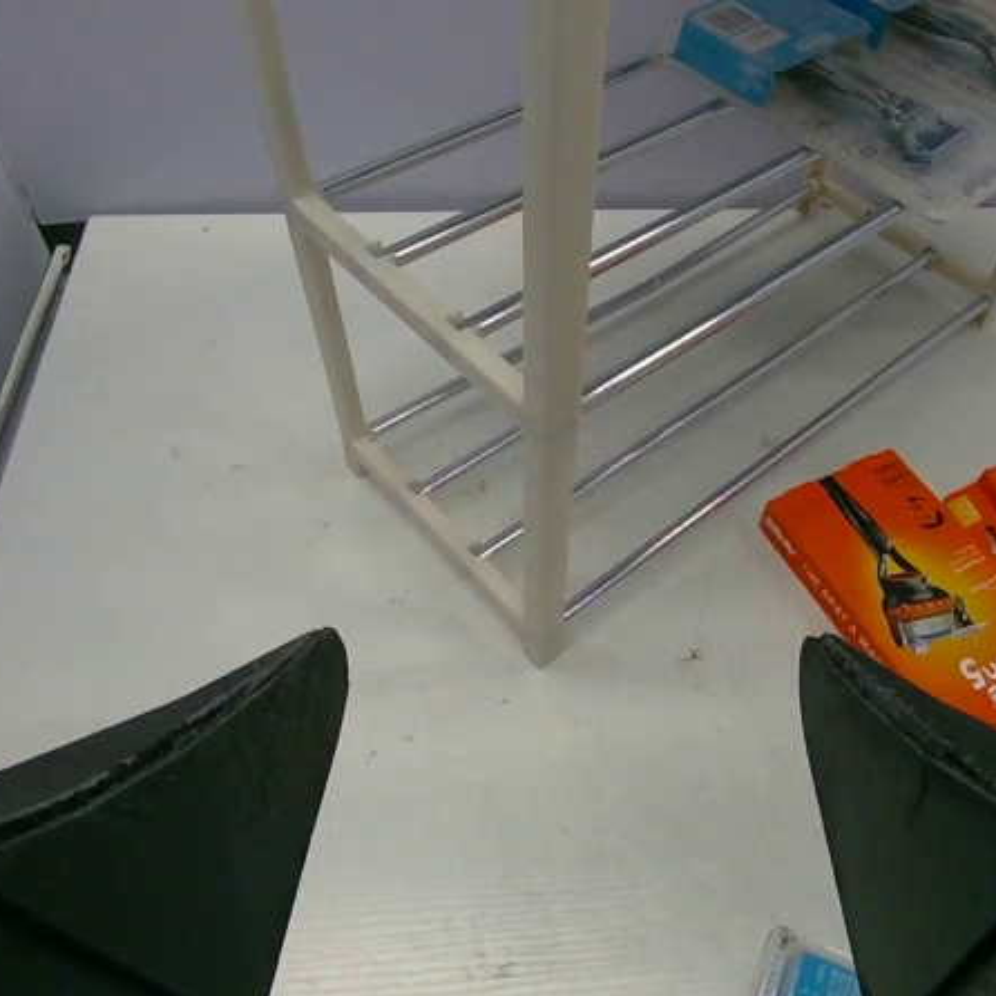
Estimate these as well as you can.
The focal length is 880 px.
<question>Report the distance the white shelf leg near <568, 34> lies ahead of the fingertips along the gripper's heading.</question>
<answer>14.5 centimetres.</answer>
<question>Does the ray from the fingers go within 2 centimetres of the white shelf leg near <568, 34>?</question>
<answer>No.</answer>
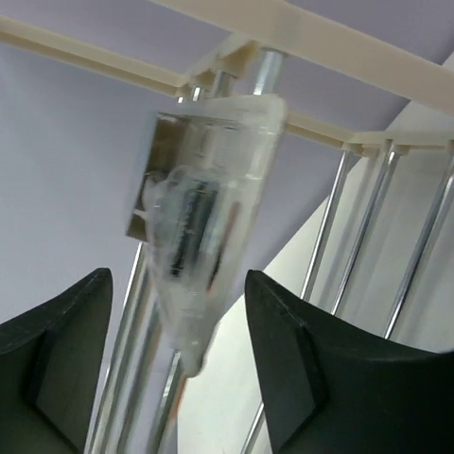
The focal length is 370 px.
<question>Report the distance the chrome rod near <438, 213> lies ahead of the fingertips along the gripper's heading.</question>
<answer>9.4 centimetres.</answer>
